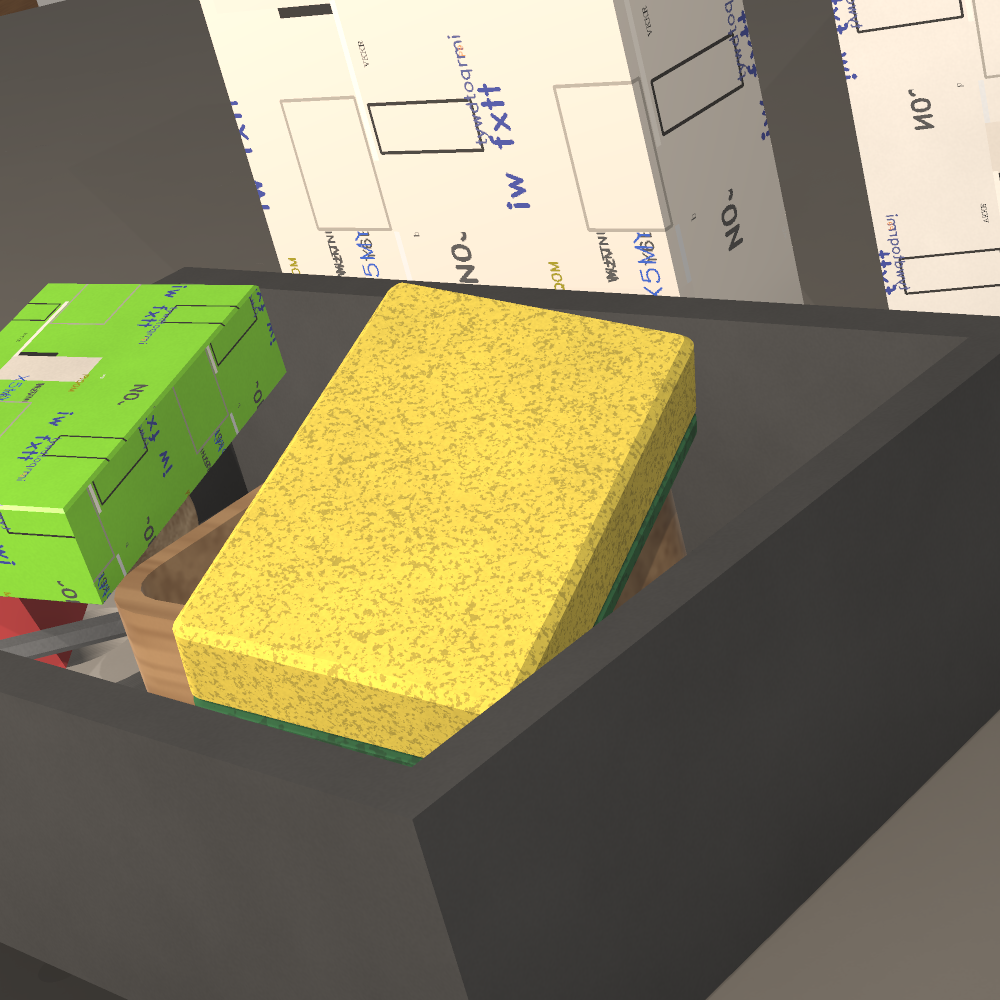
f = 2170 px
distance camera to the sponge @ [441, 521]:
43.6 cm
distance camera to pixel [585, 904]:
38.0 cm
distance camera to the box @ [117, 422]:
52.6 cm
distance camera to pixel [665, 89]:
61.0 cm
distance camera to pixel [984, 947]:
40.4 cm
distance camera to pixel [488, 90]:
63.2 cm
